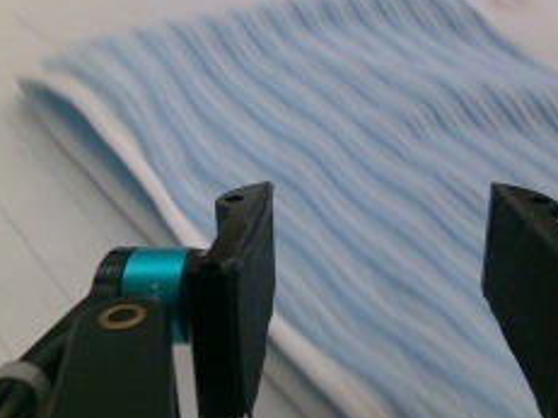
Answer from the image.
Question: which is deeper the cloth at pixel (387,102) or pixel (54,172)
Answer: cloth at pixel (387,102)

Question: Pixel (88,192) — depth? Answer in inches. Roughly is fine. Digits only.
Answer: 7

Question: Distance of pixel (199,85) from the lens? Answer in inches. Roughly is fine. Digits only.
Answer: 10

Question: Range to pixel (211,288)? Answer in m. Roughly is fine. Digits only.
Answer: 0.07

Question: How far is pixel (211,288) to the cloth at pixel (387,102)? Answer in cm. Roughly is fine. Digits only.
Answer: 20

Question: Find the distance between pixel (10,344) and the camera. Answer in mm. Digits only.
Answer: 147

